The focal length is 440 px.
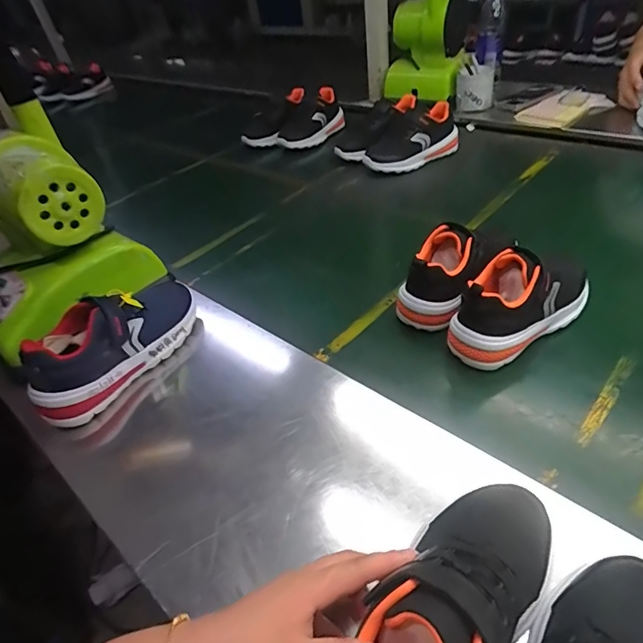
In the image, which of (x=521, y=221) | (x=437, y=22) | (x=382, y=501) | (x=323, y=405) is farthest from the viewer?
(x=521, y=221)

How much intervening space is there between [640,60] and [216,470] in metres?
1.147

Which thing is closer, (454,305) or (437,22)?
(454,305)

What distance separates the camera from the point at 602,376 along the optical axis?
1.290 m

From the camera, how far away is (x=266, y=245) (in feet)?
2.559

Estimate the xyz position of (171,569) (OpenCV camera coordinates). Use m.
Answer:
(-0.123, 0.202, 0.361)

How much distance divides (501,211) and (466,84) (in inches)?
12.58

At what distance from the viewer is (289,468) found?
418 millimetres

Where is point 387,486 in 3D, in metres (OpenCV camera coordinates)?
(0.058, 0.146, 0.391)

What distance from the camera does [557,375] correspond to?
1.333 m

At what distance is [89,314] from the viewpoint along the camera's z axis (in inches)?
19.12

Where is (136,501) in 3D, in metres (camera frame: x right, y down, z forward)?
(-0.175, 0.171, 0.422)

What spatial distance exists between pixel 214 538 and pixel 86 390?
216mm

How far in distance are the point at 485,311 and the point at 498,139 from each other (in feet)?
2.750

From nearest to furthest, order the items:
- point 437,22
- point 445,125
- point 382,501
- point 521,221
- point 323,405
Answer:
point 382,501, point 323,405, point 445,125, point 437,22, point 521,221

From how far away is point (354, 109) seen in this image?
3.984 ft

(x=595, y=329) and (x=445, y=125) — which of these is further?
(x=595, y=329)

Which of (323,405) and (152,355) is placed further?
(152,355)

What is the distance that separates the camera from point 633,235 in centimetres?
114.7

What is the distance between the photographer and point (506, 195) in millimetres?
810

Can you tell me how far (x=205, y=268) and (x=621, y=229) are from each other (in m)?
1.075

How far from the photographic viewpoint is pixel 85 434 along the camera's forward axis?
19.49 inches

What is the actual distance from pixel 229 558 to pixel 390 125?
35.75 inches
